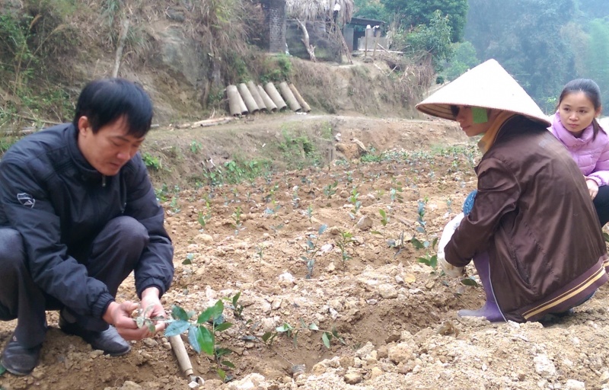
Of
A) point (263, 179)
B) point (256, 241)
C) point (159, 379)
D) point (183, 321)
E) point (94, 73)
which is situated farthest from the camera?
point (94, 73)

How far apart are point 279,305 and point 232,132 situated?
888 centimetres

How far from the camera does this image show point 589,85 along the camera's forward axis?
298 centimetres

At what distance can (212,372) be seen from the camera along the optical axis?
2260 millimetres

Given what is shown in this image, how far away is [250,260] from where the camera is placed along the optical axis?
11.1ft

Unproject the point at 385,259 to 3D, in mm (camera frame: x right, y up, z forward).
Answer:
(545, -433, 3439)

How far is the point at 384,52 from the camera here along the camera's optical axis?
21594 millimetres

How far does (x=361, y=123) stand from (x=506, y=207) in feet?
41.8

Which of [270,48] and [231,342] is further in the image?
[270,48]

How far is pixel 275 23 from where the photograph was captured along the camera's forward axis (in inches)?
663

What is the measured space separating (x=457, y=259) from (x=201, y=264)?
1.64m

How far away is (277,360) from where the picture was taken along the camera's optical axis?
2.36m

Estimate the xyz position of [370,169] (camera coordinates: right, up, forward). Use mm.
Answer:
(1073, 416, 8336)

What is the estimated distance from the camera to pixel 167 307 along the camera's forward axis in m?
2.57

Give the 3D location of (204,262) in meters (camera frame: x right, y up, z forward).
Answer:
(-0.65, -0.44, 3.31)

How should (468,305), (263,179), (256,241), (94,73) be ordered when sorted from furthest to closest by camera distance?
(94,73), (263,179), (256,241), (468,305)

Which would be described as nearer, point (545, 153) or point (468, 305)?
point (545, 153)

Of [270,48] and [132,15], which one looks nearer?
[132,15]

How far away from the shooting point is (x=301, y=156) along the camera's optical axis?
39.2ft

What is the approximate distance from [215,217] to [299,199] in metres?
0.96

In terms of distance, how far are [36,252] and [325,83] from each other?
16.1 metres

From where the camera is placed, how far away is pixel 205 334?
5.75 feet

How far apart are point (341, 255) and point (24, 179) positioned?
82.2 inches
